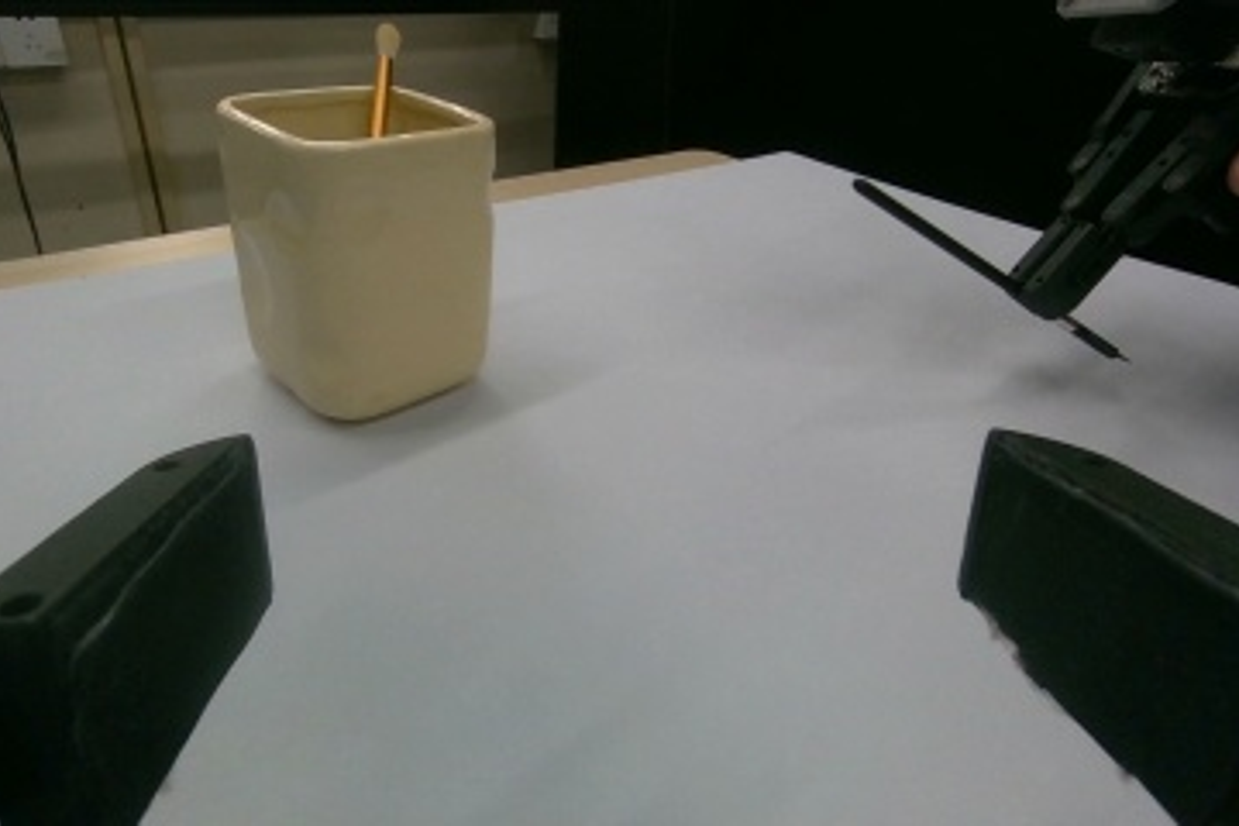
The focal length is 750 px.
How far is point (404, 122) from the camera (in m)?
0.31
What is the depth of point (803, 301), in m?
0.43
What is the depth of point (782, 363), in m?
0.36
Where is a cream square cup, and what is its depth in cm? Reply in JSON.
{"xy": [359, 211], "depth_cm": 24.5}
